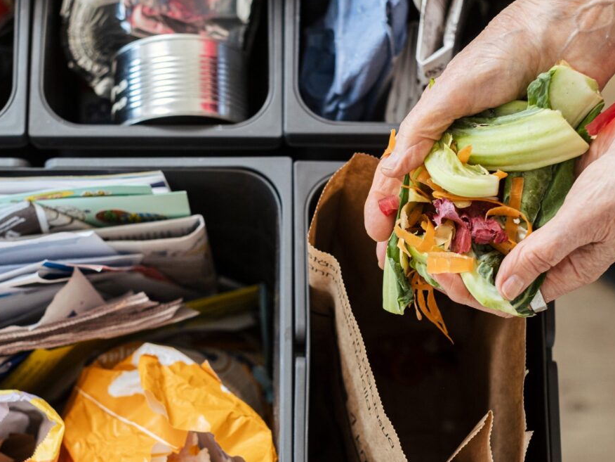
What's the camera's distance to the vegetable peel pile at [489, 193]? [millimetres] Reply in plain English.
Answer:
The z-distance from the camera to the vegetable peel pile at [489, 193] is 628 millimetres.
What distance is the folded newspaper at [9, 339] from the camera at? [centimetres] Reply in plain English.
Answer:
The camera is separated from the folded newspaper at [9, 339] by 75.6 centimetres.
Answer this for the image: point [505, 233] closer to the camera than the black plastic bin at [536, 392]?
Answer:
Yes
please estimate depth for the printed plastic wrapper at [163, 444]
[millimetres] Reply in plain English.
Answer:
From the viewpoint of this photo, the printed plastic wrapper at [163, 444] is 736 millimetres away.
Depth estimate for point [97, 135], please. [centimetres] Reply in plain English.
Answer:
From the viewpoint of this photo, point [97, 135] is 78.8 centimetres away.
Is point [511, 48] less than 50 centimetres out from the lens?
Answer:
No
